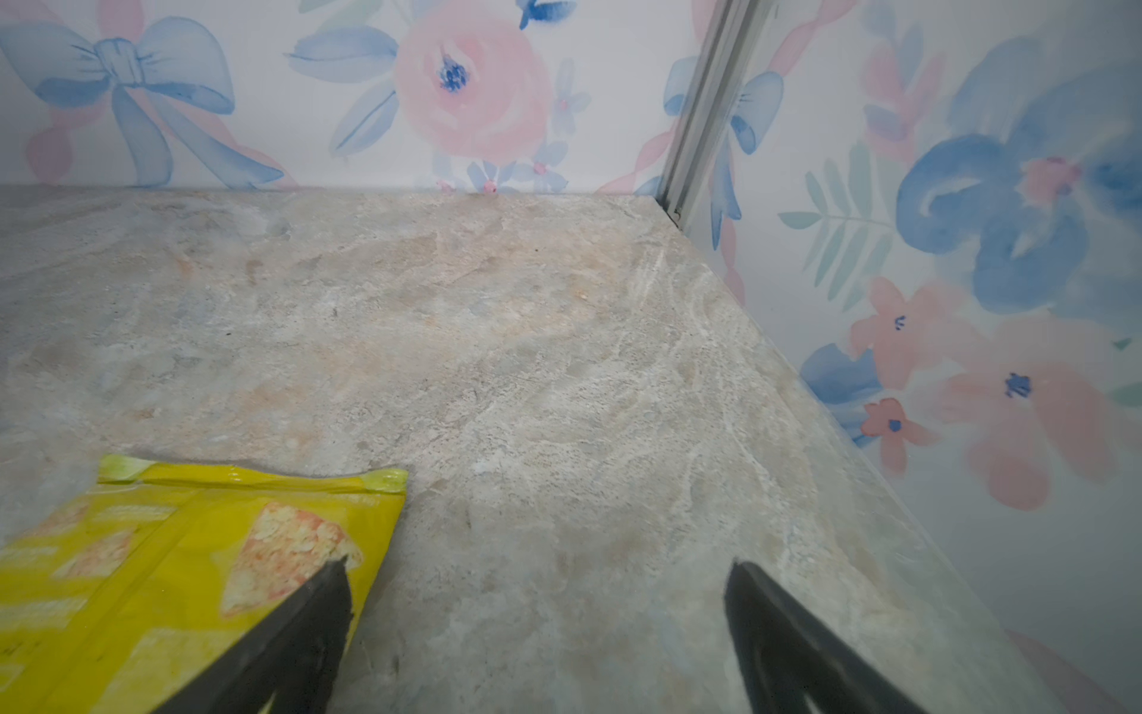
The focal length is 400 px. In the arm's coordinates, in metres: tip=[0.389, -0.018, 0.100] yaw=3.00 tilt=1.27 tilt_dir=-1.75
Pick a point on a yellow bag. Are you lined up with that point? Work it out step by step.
Yellow bag: pixel (137, 583)
Going straight down, the gripper lands at: (510, 670)
Gap right in the image: about -0.121 m
Gap up in the image: about 0.012 m
Image right, in the arm's axes = (cos(yaw), sin(yaw)) = (cos(3.00), sin(3.00)) = (-0.990, 0.141)
Image up, in the arm's axes = (-sin(yaw), cos(yaw)) = (-0.141, -0.990)
Move = gap right * image right + gap up * image up = -0.121 * (-0.990, 0.141) + 0.012 * (-0.141, -0.990) = (0.118, -0.029) m
Goal = tip + move = (0.389, -0.018) + (0.118, -0.029) = (0.507, -0.047) m
Distance to move = sqrt(0.118^2 + (-0.029)^2) = 0.122 m
Lined up (within 0.02 m)? 0.122 >= 0.02, so no
